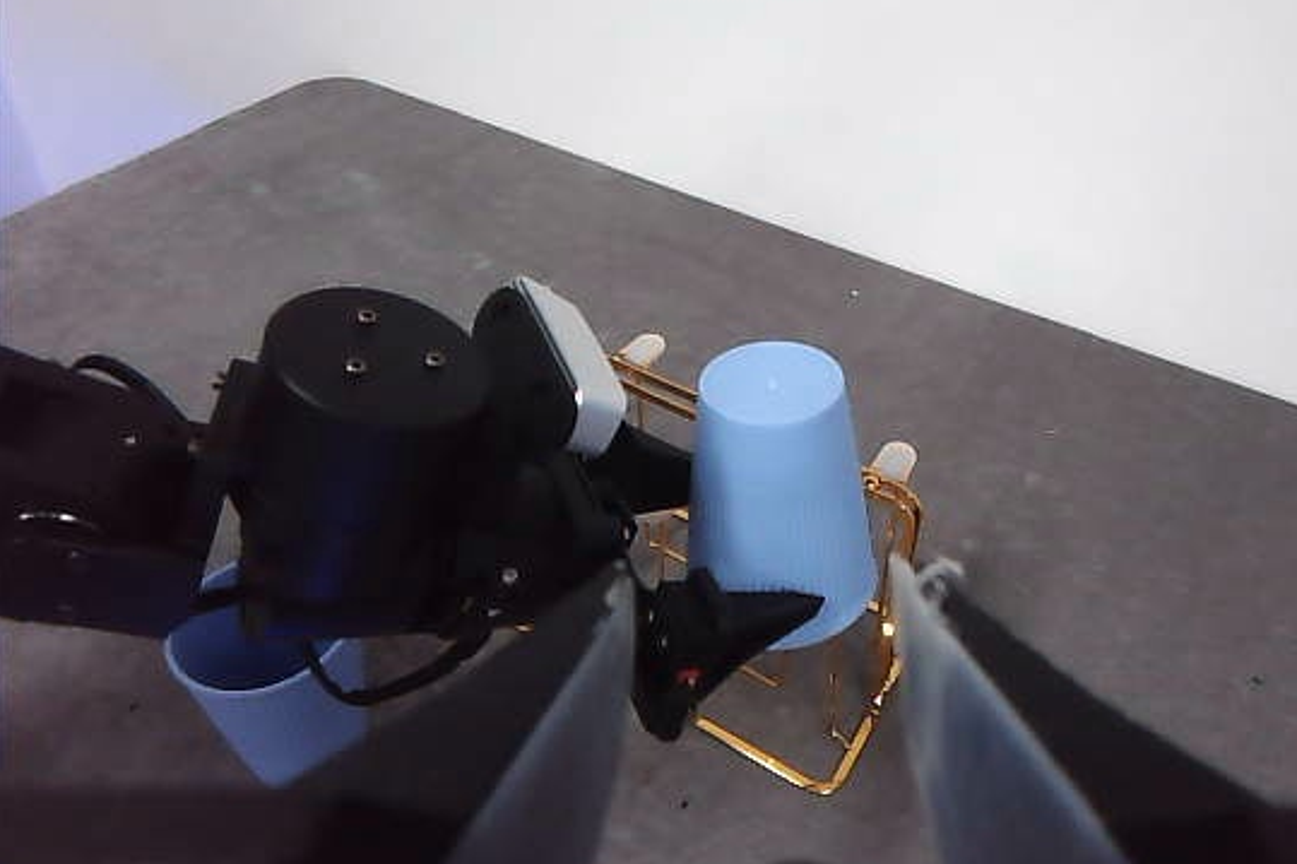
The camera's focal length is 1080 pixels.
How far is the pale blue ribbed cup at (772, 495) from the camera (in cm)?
36.4
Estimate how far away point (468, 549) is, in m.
0.33
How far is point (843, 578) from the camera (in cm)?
36.2
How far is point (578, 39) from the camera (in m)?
0.97
